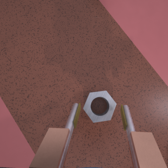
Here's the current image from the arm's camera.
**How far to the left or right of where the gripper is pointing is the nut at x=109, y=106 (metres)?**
0.011 to the right

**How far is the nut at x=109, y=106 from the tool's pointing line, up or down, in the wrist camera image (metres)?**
0.009 down

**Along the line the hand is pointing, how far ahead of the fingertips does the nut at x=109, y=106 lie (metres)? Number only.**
0.010

